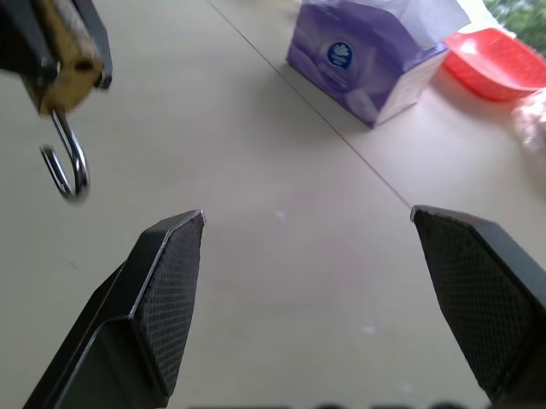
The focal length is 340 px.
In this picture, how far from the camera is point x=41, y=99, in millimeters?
roughly 102 millimeters
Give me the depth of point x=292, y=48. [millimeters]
roughly 329 millimeters
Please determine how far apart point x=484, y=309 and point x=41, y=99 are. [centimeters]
roughly 13 centimeters
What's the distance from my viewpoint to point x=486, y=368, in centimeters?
roughly 7 centimeters
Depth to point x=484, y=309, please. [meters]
roughly 0.07 meters
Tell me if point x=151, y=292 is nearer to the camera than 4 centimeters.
no
